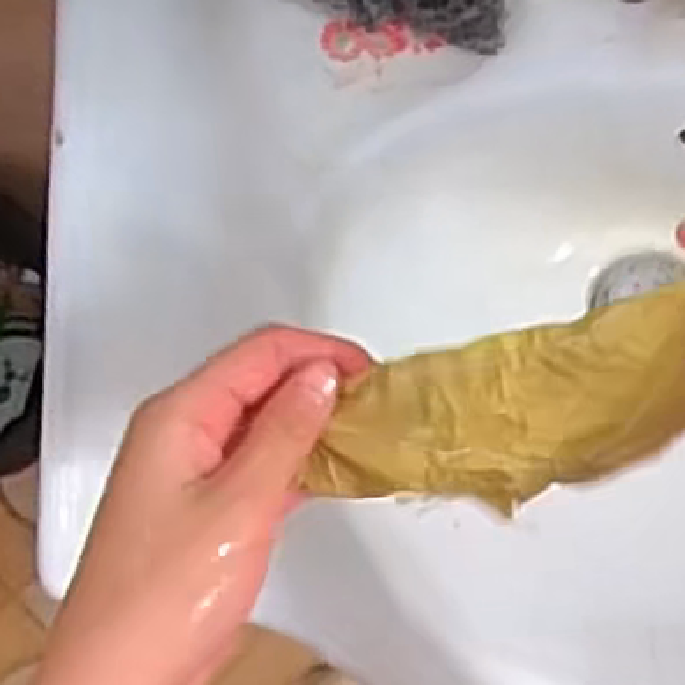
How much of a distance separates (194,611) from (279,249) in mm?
244

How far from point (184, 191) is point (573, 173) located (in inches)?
7.84

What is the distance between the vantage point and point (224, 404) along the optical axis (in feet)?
1.179

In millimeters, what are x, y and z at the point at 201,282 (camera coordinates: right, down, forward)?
(-59, -25, 544)

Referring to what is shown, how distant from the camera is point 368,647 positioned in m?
0.534

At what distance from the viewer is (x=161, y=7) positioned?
0.558 metres

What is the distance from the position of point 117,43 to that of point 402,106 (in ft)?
0.408

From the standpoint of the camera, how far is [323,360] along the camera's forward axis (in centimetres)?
36.8

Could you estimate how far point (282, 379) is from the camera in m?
0.367

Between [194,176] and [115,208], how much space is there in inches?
1.42

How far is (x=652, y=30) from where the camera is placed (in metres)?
0.566

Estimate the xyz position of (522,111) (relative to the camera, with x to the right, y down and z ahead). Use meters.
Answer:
(0.087, -0.110, 0.591)

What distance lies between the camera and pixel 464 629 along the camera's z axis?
0.561 m

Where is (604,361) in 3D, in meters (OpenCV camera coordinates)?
(0.075, 0.005, 0.342)

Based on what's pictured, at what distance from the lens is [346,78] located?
568 mm

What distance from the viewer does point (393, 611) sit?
0.538 meters

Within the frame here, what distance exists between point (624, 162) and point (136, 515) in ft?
1.226
